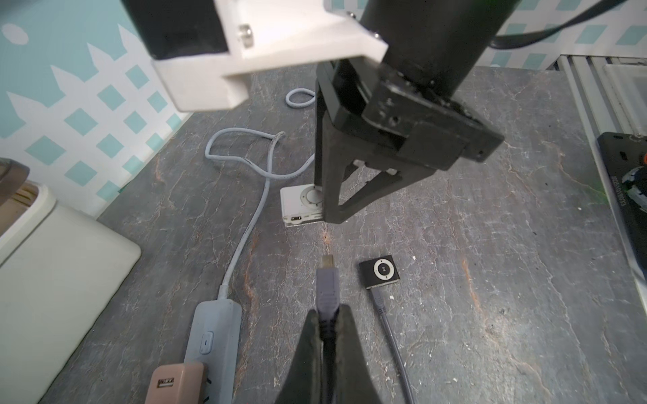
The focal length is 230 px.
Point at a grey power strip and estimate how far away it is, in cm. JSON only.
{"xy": [212, 347], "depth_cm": 22.7}
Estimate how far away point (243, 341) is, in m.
0.250
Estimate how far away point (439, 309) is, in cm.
24.5
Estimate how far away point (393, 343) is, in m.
0.229
